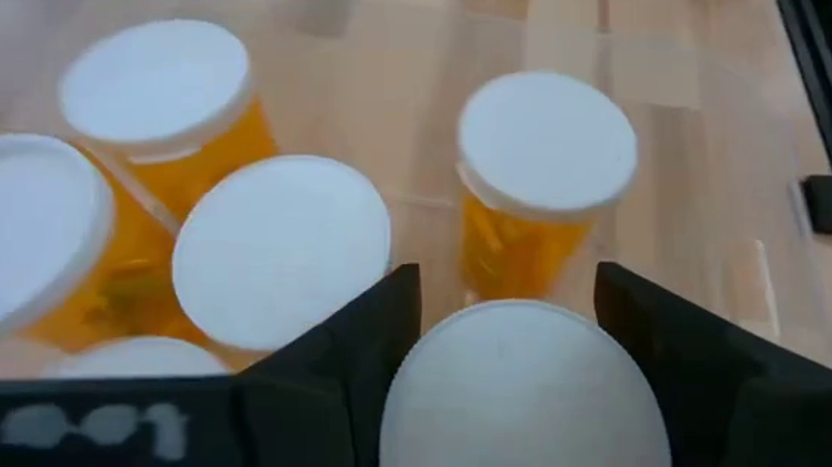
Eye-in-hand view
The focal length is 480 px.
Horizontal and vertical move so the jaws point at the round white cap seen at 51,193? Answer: 9.8 cm left, then 2.3 cm up
